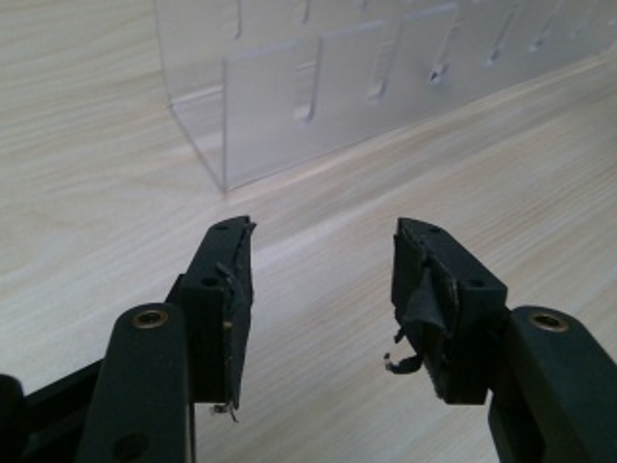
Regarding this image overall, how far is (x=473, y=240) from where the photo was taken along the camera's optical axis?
0.20 metres

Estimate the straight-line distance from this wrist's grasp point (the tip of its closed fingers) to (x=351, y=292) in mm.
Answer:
62

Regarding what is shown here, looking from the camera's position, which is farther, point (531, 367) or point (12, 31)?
point (12, 31)

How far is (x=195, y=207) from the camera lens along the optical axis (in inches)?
7.20

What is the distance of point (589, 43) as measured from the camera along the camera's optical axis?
28.0 cm

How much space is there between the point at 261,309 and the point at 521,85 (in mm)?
225

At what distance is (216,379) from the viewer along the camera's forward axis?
0.248 ft

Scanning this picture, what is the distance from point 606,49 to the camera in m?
0.30

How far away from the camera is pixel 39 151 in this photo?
18.6 centimetres

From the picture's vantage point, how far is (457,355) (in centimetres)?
7.8

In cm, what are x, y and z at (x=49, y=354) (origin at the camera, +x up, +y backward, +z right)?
(-4.2, -14.0, -9.0)

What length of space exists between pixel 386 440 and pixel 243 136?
0.398ft

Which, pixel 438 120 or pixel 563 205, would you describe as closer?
pixel 563 205

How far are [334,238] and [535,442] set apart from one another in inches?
5.01

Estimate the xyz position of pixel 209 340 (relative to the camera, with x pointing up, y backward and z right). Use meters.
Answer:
(-0.020, -0.074, -0.018)

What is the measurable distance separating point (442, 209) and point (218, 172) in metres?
0.11

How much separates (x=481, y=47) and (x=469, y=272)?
0.17m

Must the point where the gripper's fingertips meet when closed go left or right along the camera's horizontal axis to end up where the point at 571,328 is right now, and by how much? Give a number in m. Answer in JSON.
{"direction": "right", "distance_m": 0.038}

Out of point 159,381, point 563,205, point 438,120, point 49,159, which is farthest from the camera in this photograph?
point 438,120

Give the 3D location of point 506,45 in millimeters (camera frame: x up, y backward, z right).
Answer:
(97, -221, 102)

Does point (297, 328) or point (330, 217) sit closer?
point (297, 328)

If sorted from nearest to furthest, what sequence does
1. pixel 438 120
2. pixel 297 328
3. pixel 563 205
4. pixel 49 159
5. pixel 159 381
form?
pixel 159 381 → pixel 297 328 → pixel 49 159 → pixel 563 205 → pixel 438 120

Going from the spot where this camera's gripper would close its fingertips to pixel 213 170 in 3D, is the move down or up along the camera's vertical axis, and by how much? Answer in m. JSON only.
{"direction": "up", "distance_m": 0.036}

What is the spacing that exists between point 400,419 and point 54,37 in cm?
26.2

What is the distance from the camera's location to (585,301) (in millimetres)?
187

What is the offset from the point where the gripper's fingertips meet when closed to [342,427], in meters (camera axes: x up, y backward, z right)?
(-0.059, -0.028, 0.007)

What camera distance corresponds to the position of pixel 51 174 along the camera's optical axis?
18.0 cm
